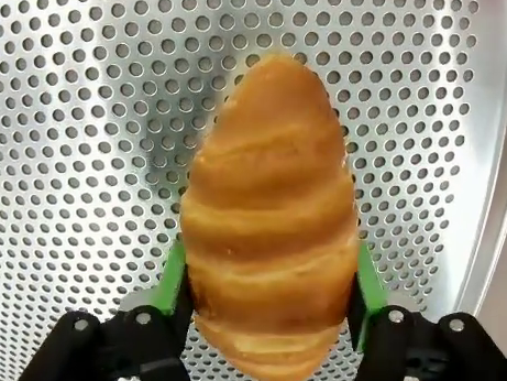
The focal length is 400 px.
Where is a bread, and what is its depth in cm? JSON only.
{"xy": [271, 216], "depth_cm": 10.9}
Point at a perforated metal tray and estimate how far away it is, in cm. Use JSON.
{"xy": [95, 13], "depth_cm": 12.4}
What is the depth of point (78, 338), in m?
0.086
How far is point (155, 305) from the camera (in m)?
0.105
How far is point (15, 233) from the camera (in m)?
0.152
